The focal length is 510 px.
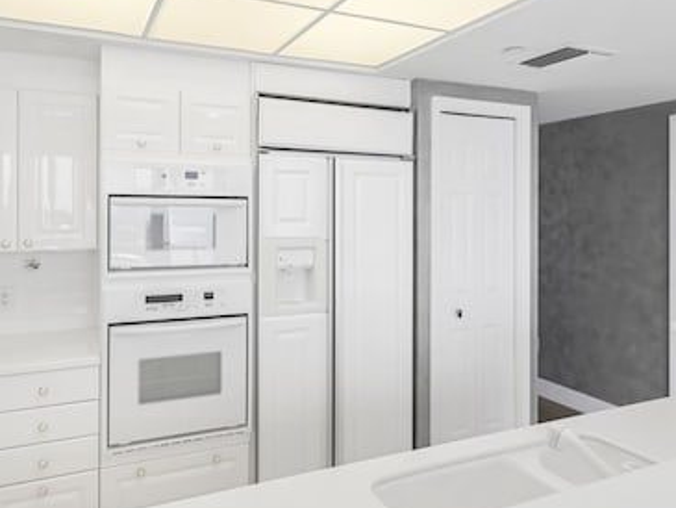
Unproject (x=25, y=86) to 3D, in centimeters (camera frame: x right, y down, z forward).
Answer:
(-151, -81, 228)

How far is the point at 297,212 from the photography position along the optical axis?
2.64 m

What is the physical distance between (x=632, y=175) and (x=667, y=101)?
1.81 feet

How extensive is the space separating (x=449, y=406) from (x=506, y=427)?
48 cm

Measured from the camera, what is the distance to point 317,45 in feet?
7.79

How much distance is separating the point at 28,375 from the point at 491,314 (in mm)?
2535

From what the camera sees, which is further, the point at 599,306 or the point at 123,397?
the point at 599,306

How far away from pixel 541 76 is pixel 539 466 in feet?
7.25

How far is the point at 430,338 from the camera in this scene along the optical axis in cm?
304

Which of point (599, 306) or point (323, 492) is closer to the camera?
point (323, 492)

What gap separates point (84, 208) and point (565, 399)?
403 centimetres

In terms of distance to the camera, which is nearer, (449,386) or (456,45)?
(456,45)

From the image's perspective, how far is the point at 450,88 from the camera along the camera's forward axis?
3001 millimetres

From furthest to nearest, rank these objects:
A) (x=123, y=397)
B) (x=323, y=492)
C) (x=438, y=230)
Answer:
1. (x=438, y=230)
2. (x=123, y=397)
3. (x=323, y=492)

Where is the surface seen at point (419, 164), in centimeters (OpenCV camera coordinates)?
(45, -52, 294)

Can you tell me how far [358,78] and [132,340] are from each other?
5.84ft

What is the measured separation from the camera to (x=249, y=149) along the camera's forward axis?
8.27 feet

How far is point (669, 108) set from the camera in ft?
12.1

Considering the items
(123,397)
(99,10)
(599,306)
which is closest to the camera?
(99,10)

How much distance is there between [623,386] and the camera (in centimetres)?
407

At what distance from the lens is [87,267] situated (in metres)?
2.68

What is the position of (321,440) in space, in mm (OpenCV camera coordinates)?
(-104, 970, 2770)

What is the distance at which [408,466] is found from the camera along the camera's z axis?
1.24 meters
